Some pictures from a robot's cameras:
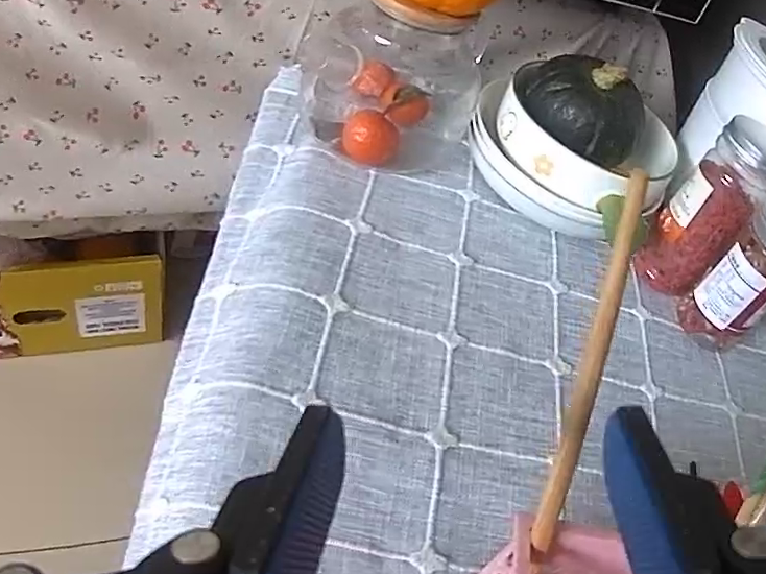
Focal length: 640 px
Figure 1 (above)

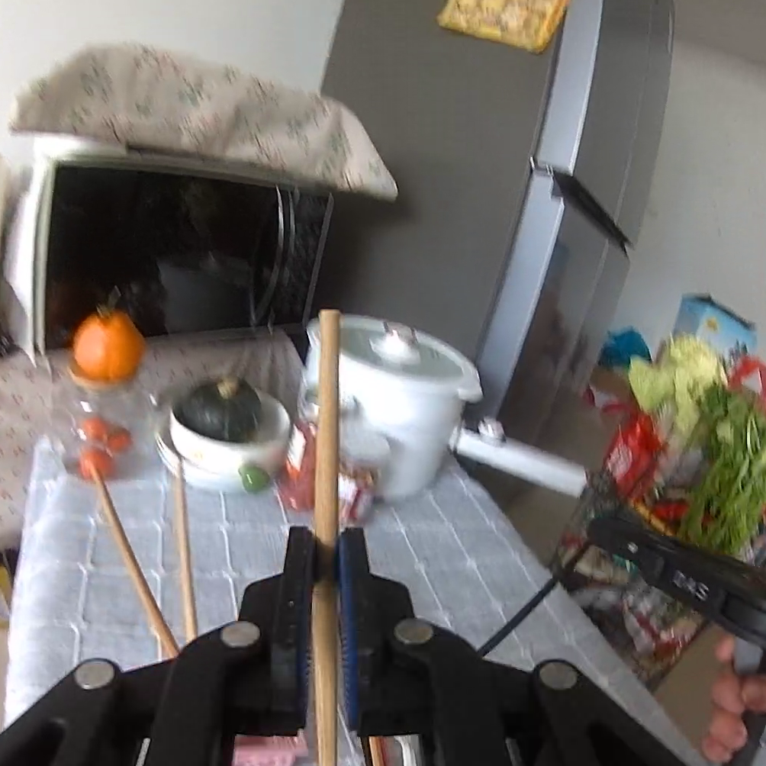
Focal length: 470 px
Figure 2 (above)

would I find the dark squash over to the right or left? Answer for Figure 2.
left
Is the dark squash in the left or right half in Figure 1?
right
